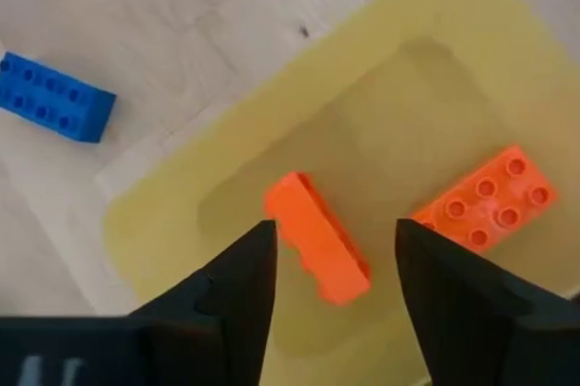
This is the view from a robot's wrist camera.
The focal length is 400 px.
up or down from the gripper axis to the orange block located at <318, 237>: down
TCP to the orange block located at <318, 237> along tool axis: 6.4 centimetres
